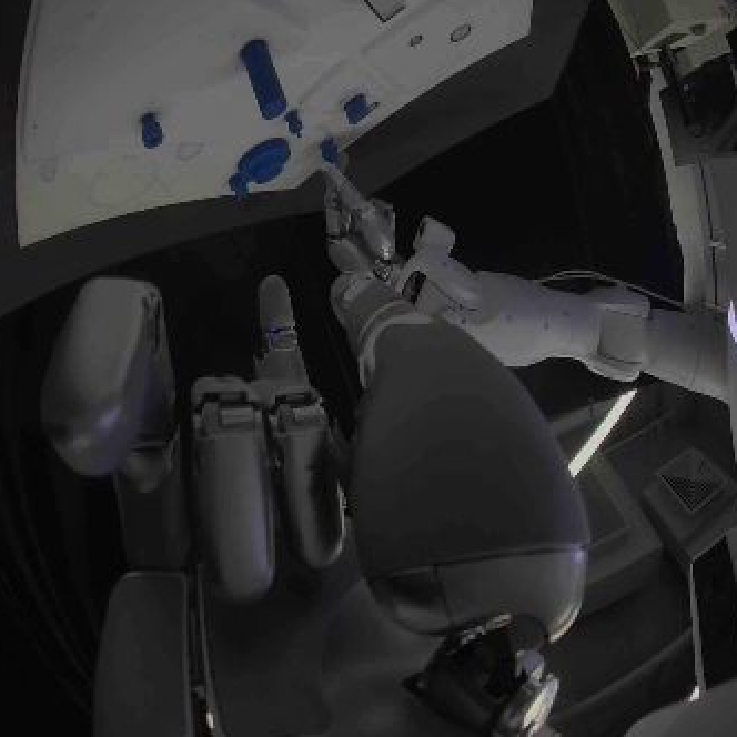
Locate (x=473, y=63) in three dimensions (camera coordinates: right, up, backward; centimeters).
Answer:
(13.7, 30.1, -28.1)

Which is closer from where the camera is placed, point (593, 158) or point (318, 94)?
point (318, 94)

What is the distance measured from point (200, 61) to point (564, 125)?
155.8 centimetres

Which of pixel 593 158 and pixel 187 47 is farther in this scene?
pixel 593 158

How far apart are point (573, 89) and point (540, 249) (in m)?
0.657

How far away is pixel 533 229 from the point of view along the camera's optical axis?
46.22 inches

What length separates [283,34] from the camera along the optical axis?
0.420ft

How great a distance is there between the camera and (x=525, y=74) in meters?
0.354

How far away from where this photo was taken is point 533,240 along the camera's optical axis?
117.8 centimetres

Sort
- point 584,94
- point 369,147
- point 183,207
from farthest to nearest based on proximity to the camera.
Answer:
point 584,94 > point 369,147 > point 183,207

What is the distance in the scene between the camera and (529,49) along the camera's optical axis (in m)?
0.277

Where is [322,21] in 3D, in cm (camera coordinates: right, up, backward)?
(-2.7, 18.5, -14.3)

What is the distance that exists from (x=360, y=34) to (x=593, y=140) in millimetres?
1447

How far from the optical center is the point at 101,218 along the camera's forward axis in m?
0.191

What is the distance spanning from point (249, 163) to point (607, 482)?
2.584 metres

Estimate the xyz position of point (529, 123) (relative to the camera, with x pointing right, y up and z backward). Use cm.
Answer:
(76.4, 89.8, -108.9)

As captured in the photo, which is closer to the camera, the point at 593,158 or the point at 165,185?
the point at 165,185

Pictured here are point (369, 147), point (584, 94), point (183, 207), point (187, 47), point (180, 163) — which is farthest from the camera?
point (584, 94)

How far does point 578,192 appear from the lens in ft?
3.557

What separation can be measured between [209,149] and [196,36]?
5.17 inches

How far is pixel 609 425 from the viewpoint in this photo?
3.983 feet

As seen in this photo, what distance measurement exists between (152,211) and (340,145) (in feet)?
0.839

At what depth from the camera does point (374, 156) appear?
49.0 centimetres
